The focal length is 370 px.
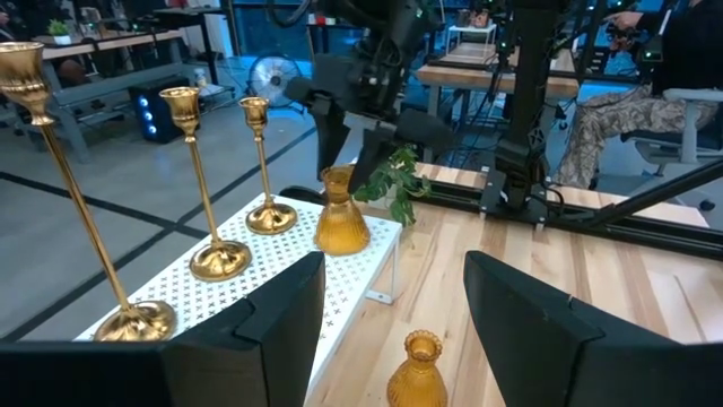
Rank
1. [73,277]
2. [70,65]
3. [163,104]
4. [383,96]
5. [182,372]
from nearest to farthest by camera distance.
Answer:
[182,372] → [383,96] → [73,277] → [70,65] → [163,104]

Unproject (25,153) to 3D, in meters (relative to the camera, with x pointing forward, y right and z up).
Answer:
(3.102, -2.897, 0.474)

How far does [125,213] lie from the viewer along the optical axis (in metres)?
2.347

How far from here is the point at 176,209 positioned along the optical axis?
238.1 centimetres

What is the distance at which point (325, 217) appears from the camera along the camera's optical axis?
0.446 metres

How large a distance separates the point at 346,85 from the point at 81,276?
6.949ft

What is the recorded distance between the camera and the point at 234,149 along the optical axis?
315.5 centimetres

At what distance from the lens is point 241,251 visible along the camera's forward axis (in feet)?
1.399

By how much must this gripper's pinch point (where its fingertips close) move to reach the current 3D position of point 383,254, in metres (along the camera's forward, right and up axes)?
(0.355, 0.015, -0.040)

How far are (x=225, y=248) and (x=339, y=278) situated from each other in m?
0.135

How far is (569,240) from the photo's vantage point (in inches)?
28.02

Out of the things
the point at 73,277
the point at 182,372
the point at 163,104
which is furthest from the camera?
the point at 163,104

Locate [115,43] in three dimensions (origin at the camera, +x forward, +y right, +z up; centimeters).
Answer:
(281.3, -192.6, 128.1)

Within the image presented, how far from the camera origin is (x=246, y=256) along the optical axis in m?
0.427

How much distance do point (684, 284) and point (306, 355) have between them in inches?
30.12

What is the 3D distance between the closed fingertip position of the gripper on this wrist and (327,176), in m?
0.330

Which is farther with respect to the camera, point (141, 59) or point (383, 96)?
point (141, 59)

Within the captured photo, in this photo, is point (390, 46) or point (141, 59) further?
point (141, 59)

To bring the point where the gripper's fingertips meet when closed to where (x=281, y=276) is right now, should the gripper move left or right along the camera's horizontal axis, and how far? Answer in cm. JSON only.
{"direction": "left", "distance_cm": 3.0}

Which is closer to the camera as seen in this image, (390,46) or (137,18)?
(390,46)

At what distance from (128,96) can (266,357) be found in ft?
13.210

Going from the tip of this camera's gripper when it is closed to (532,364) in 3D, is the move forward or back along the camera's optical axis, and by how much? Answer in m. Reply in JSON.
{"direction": "back", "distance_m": 0.038}

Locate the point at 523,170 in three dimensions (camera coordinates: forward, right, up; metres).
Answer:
(0.685, 0.300, 0.072)

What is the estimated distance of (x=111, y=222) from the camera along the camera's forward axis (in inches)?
88.85

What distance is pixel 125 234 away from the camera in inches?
84.90

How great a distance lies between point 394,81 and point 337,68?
5.9 centimetres

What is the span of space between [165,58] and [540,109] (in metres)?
3.752
